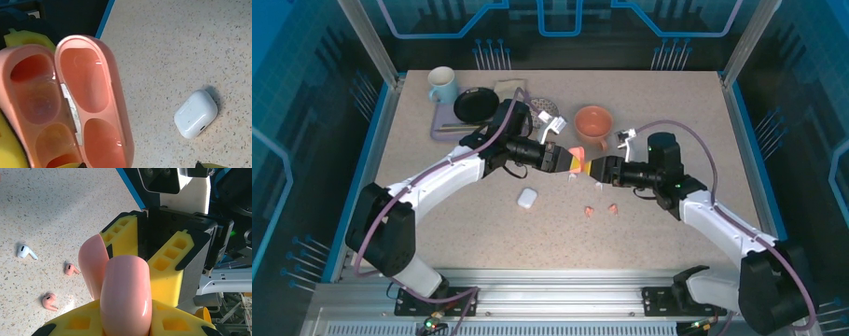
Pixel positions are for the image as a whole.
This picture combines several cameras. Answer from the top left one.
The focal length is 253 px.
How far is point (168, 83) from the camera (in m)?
0.393
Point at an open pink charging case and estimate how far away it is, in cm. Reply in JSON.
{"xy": [90, 105], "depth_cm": 9.6}
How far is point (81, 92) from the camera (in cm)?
9.7
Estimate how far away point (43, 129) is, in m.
0.095
